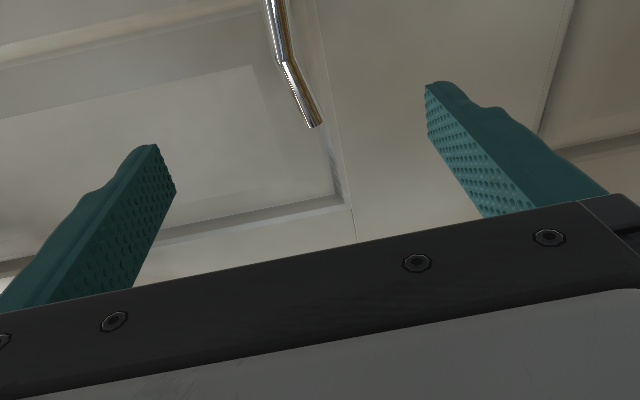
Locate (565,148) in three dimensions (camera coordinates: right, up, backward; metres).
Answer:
(0.252, 0.053, -0.450)

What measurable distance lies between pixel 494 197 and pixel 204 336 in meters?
0.09

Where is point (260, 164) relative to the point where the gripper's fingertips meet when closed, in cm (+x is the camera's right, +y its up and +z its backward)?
(-4.5, 0.8, -22.3)

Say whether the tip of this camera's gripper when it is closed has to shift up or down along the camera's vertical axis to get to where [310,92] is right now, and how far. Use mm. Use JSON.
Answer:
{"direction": "up", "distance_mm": 44}

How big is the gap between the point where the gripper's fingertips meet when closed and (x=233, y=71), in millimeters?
174

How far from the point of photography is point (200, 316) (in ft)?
0.23

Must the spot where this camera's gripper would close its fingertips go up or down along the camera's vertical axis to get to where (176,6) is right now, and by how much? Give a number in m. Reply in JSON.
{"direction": "up", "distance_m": 0.103}

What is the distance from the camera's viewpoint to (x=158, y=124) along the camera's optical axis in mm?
361

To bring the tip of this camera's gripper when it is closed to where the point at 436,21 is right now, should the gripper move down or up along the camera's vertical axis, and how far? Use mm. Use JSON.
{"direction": "up", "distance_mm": 104}

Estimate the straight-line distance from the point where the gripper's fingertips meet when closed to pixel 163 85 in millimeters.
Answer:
196

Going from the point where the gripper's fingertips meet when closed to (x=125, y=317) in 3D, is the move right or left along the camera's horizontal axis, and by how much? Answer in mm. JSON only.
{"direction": "left", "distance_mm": 21}

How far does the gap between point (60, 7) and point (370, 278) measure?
305 millimetres

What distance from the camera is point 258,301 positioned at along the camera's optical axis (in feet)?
0.23

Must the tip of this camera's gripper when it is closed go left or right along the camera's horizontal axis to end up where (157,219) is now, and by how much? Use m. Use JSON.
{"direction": "left", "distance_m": 0.051}

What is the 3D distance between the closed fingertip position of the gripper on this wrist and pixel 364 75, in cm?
18.2

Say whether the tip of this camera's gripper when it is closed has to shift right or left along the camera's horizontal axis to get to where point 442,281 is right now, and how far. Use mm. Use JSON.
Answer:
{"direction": "right", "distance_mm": 29}

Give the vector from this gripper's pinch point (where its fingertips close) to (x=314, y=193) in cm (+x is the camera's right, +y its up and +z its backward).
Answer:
(0.5, -1.8, -27.3)

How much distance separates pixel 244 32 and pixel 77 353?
28.8 centimetres

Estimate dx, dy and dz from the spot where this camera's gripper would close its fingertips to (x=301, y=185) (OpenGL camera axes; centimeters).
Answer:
(-0.8, -1.0, -25.5)

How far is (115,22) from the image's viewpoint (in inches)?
11.50
